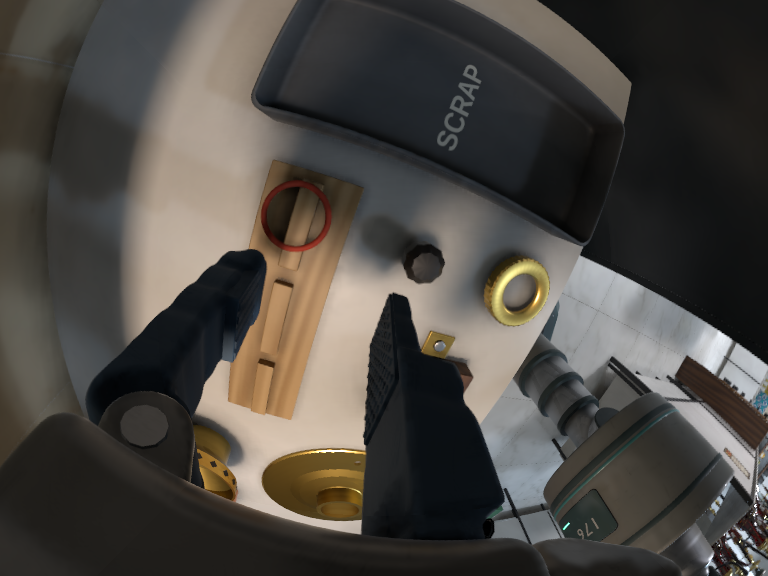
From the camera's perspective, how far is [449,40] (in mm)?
146

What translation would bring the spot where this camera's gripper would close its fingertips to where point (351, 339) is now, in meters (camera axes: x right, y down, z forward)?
(-0.023, 0.025, 0.082)

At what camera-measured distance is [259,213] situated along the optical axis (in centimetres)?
17.7

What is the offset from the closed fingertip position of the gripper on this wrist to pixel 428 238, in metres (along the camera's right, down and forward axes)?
(0.035, -0.051, 0.058)

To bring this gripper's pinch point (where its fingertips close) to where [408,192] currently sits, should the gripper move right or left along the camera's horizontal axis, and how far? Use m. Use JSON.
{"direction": "right", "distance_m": 0.020}

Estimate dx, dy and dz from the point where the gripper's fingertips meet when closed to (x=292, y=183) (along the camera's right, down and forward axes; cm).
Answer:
(-5.2, -7.9, 1.8)

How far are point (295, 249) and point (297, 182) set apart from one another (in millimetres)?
42

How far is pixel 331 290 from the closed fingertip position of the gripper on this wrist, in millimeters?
75

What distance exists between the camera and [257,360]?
8.59 inches

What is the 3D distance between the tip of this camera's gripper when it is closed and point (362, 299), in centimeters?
7.2

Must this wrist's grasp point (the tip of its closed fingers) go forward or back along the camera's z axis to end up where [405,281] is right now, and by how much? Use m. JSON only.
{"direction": "forward", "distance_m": 0.069}

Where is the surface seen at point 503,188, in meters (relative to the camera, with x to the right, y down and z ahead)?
(0.087, -0.072, 0.191)

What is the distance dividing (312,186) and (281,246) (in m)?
0.04

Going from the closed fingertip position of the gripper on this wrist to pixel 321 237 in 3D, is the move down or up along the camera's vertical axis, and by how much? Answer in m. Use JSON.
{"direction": "up", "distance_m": 0.047}

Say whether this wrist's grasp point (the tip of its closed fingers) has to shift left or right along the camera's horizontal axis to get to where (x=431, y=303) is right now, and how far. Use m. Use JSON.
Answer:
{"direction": "right", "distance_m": 0.040}

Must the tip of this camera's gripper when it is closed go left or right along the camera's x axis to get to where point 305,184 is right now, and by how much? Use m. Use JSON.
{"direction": "left", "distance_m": 0.044}

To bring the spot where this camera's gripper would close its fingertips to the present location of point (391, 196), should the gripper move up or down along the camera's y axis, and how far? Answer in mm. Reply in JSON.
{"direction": "up", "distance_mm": 77}

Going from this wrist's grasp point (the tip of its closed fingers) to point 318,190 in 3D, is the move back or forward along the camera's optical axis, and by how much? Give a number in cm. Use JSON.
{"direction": "forward", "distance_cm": 2.2}

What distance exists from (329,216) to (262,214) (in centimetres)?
4.3

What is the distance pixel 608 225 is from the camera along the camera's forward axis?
39.9cm
